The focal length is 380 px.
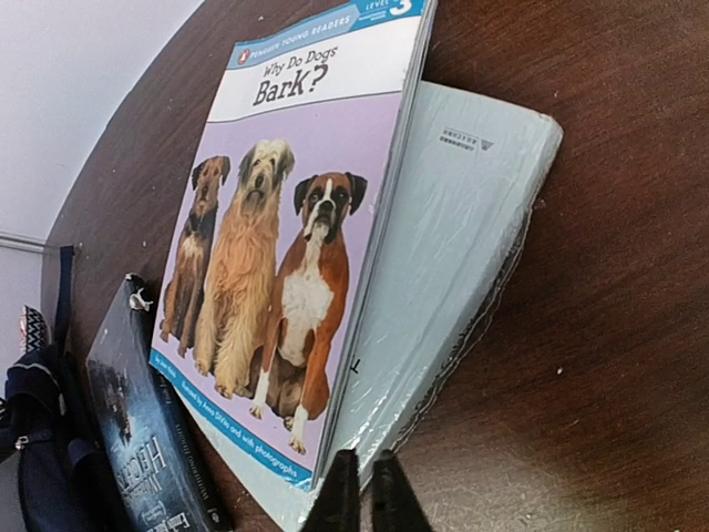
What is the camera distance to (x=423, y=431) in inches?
5.68

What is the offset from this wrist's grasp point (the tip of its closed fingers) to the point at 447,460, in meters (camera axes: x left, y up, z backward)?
(-0.034, -0.026, -0.045)

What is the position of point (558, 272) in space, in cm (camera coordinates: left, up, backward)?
(-7.3, -0.3, -12.6)

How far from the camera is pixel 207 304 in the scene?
0.613 feet

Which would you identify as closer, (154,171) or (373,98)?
(373,98)

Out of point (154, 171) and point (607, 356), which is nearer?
point (607, 356)

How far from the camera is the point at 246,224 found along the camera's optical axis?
0.580ft

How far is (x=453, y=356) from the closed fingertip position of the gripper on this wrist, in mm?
54

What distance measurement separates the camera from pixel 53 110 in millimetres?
424

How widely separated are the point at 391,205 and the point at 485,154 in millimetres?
41

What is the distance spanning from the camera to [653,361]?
0.101 metres

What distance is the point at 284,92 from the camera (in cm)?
18.1

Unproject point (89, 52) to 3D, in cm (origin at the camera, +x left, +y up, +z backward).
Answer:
(38.0, 29.6, -37.3)

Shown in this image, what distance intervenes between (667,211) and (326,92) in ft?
0.498

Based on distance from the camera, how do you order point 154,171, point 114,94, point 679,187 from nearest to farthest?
point 679,187, point 154,171, point 114,94

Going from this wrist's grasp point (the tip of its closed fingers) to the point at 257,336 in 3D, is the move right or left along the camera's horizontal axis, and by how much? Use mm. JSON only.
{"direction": "left", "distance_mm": 46}

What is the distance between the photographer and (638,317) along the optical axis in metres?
0.107

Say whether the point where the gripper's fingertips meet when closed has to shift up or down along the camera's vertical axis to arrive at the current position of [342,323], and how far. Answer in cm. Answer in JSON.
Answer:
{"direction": "up", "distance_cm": 3.3}

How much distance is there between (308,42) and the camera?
17.8 cm

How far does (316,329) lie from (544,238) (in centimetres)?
9.3

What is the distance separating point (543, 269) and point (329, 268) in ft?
0.265

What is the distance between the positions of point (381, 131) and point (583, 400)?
0.126m

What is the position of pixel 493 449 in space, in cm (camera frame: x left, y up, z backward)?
(-5.2, -7.2, -12.7)

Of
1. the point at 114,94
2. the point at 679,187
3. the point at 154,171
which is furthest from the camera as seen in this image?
the point at 114,94

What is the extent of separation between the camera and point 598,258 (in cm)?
11.8

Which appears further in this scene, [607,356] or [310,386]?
[310,386]

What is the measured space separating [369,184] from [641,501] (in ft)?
0.526
